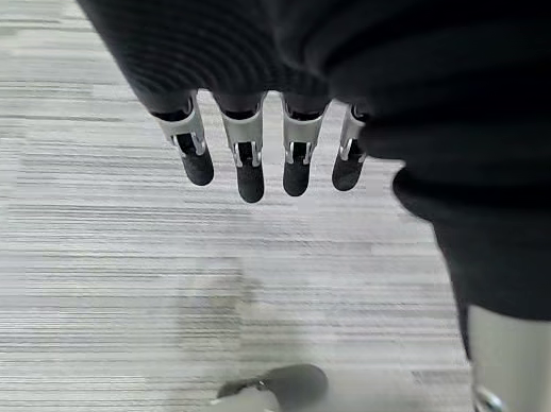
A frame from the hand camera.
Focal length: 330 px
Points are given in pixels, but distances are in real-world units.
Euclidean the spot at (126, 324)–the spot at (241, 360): 19.2cm
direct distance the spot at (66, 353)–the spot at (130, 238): 19.8cm
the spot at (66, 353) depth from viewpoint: 49.2cm
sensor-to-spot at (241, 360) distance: 50.0cm
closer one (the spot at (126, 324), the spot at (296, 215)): the spot at (126, 324)
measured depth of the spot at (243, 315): 52.7cm
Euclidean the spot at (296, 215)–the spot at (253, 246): 9.7cm
